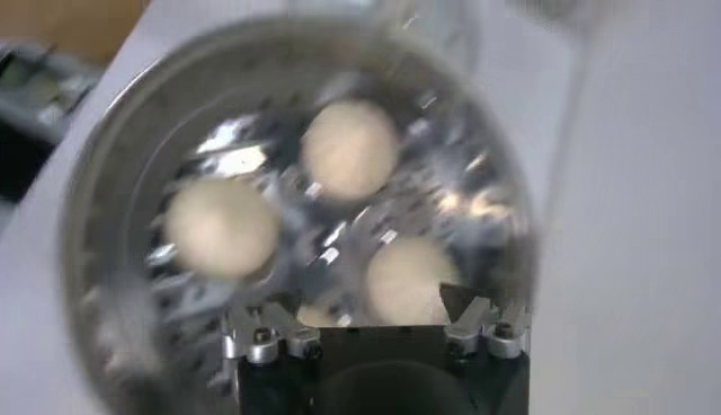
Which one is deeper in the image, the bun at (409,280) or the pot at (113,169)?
bun
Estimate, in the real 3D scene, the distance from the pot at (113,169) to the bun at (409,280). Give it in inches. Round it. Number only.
8
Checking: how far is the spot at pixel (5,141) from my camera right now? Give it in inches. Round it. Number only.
29
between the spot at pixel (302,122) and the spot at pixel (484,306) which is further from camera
spot at pixel (302,122)
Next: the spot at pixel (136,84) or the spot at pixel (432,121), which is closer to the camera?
spot at pixel (136,84)
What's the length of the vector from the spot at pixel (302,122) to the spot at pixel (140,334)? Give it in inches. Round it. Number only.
8
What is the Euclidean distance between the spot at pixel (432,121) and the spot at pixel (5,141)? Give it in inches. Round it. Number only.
35
